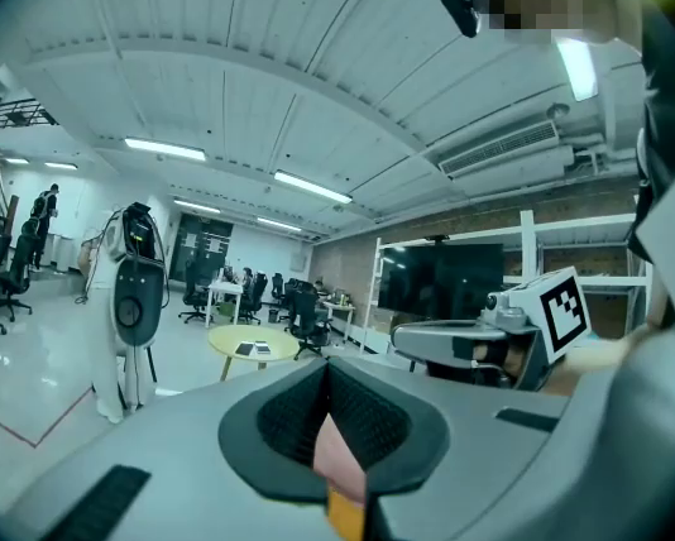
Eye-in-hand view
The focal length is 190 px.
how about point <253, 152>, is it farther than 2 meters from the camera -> yes
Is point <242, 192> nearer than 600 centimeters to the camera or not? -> yes
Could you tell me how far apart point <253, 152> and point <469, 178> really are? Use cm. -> Straight line: 297.0 centimeters.
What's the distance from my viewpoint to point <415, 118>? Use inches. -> About 60.7 inches from the camera.
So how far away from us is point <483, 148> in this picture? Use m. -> 1.500 meters.
